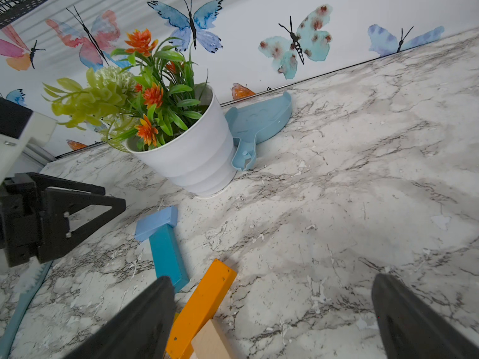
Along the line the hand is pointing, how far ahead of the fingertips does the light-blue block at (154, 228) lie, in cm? 17.6 cm
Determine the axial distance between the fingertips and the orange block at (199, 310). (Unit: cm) 7.2 cm
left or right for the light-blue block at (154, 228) Left
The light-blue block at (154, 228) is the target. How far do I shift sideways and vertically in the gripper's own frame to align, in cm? Left 16.8 cm / down 12.3 cm
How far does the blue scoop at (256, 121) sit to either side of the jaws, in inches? Left 1.1 in
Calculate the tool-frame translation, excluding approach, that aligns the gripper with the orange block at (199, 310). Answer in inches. Left 2.9 in / down 5.3 in
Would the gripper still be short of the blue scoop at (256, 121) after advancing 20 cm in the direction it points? Yes
